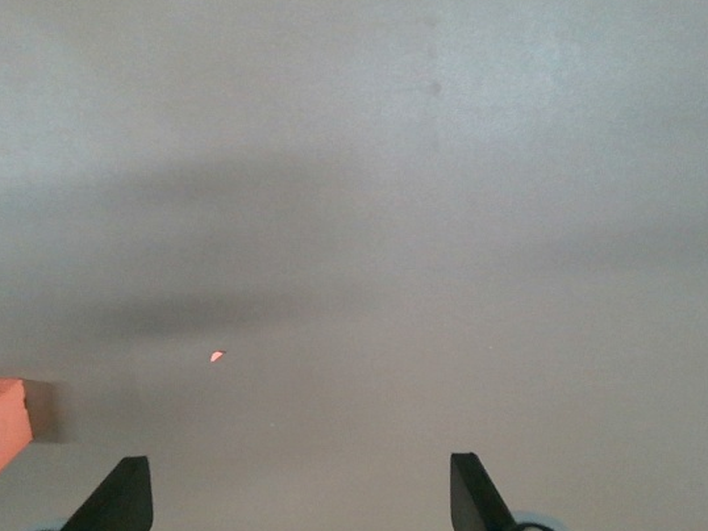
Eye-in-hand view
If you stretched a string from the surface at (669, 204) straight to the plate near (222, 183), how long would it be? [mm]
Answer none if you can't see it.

none

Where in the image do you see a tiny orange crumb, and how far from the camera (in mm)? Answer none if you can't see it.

(216, 355), 446 mm

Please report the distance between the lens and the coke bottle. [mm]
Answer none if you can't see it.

none

